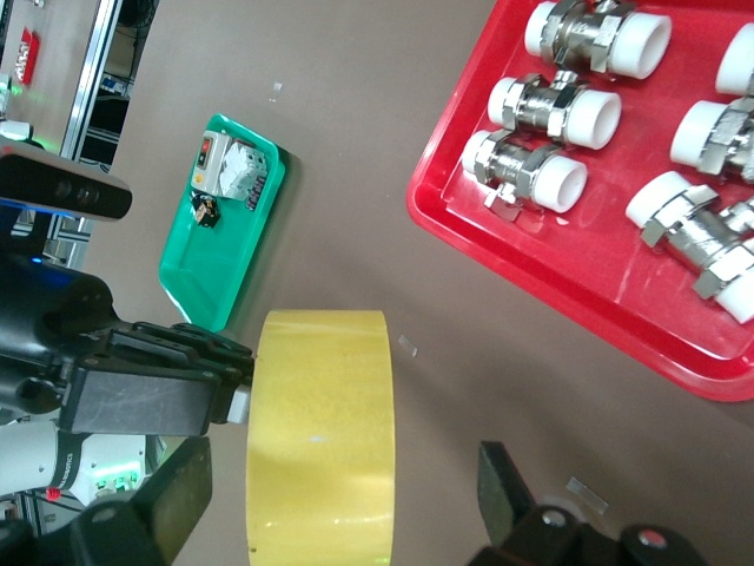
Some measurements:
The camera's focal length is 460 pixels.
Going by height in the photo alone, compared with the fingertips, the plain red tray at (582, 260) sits higher.
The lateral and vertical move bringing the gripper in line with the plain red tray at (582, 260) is 17.7 centimeters right and 5.6 centimeters up.
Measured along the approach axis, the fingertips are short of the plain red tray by 21.1 centimeters.
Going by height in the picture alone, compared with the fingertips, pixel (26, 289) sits higher.
